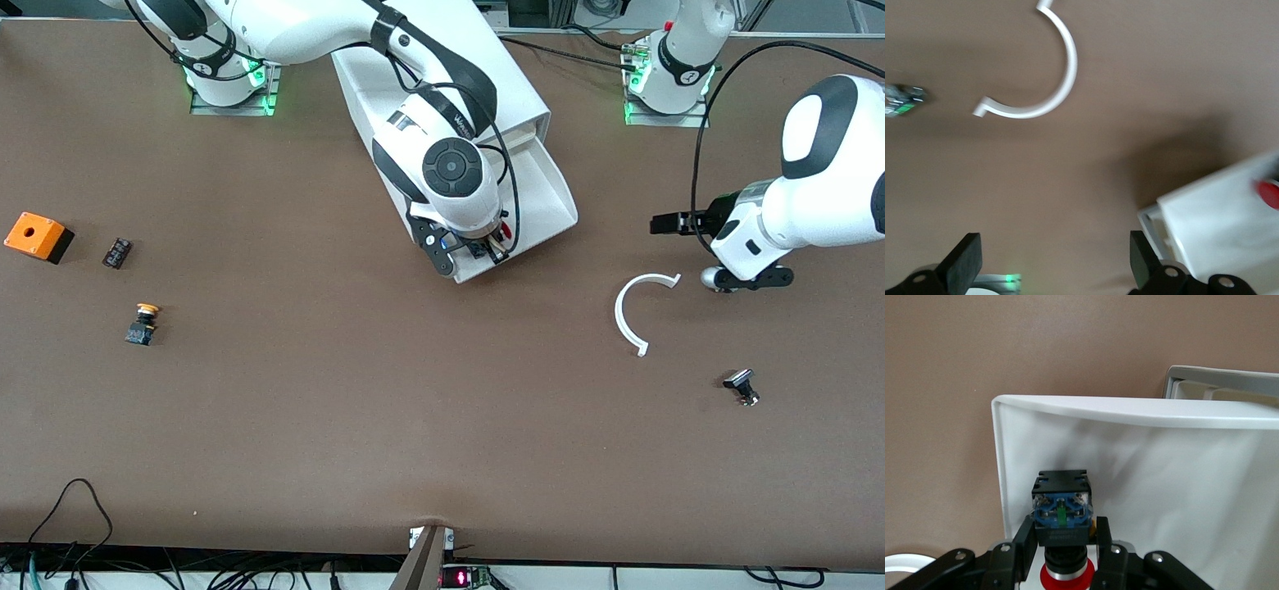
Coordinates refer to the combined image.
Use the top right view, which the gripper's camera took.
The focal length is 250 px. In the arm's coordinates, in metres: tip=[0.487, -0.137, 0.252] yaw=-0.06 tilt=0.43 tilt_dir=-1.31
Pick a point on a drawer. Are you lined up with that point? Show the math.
Drawer: pixel (1217, 227)
Where the gripper would land: (1041, 105)
Offset right in the picture ≈ 0.265 m
Offset up in the picture ≈ -0.185 m
Picture right, in the arm's axes = (cos(yaw), sin(yaw)) = (cos(-0.06), sin(-0.06)) = (0.998, -0.060)
Picture up, in the arm's axes = (-sin(yaw), cos(yaw)) = (0.060, 0.998)
Move = offset right × picture right + offset up × picture up = 0.265 × (0.998, -0.060) + (-0.185) × (0.060, 0.998) = (0.253, -0.201) m
Goal = tip + move = (0.487, -0.137) + (0.253, -0.201) = (0.740, -0.338) m
Distance to move = √(0.253² + (-0.201)²) = 0.323 m
Lined up (within 0.02 m)? 0.323 ≥ 0.02, so no
